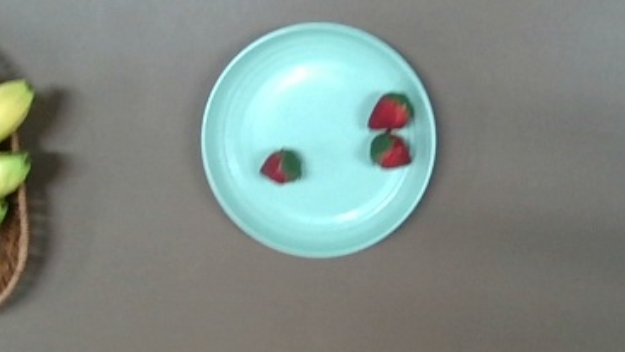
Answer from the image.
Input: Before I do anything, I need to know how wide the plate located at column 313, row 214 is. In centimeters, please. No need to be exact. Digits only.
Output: 20
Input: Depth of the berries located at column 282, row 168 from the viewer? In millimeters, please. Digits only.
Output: 556
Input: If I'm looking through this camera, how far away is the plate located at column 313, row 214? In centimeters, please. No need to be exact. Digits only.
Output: 59
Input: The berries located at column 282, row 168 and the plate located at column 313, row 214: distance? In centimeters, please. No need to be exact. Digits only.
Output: 6
